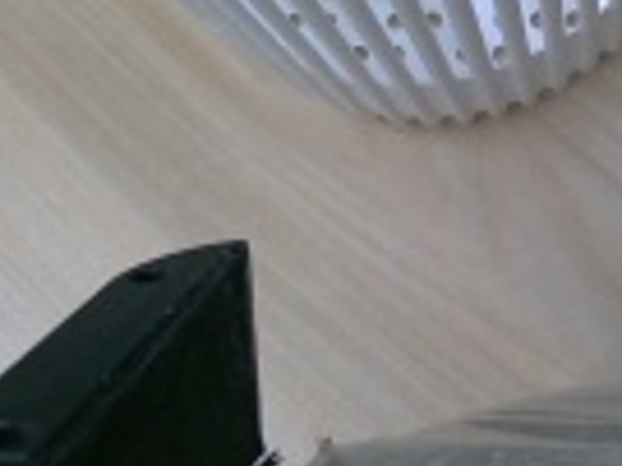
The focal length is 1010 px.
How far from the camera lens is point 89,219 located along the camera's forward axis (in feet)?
0.828

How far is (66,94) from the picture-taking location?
0.263 m

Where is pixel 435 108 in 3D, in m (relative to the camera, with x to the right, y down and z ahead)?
(0.028, -0.027, 0.220)

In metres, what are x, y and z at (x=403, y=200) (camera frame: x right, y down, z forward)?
(0.022, -0.007, 0.231)

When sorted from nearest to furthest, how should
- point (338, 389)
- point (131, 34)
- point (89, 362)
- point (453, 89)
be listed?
point (89, 362) < point (453, 89) < point (338, 389) < point (131, 34)

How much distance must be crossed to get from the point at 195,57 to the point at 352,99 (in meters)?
0.052

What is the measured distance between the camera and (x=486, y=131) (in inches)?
9.00

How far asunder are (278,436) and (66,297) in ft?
0.200

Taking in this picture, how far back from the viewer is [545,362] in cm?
21.2

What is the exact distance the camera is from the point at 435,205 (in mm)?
228

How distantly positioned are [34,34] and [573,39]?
139 mm

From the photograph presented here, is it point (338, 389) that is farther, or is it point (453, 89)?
point (338, 389)

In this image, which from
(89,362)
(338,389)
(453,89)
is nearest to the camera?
(89,362)

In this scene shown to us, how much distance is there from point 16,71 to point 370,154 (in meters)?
0.093

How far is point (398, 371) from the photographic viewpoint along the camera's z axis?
22.2 centimetres

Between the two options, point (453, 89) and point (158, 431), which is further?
point (453, 89)

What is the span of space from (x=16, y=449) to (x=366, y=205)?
0.167m

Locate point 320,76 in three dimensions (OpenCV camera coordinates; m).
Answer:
(0.003, -0.032, 0.206)

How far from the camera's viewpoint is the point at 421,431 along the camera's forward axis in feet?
0.711

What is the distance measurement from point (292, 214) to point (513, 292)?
0.055 meters

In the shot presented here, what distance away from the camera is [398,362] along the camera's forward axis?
22.2 cm

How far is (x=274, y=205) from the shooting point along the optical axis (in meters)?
0.240
